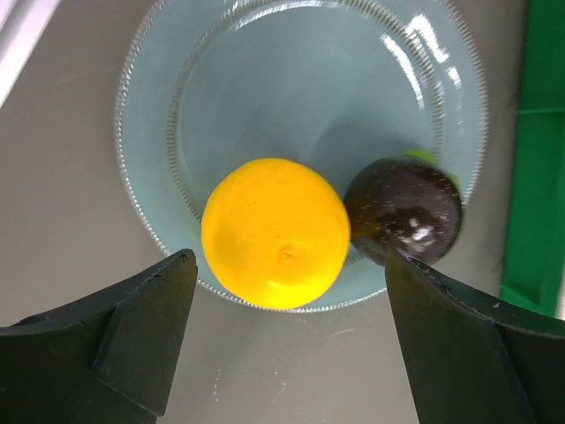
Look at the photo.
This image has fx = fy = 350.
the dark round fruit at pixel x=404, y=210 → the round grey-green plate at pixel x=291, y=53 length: 4.4 inches.
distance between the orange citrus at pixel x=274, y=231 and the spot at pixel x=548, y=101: 7.3 inches.
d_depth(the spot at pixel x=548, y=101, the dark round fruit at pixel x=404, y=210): 1.3 inches.
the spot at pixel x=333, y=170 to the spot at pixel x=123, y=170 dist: 4.9 inches.
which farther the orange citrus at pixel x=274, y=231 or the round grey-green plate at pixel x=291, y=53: The round grey-green plate.
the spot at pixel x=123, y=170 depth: 7.6 inches.
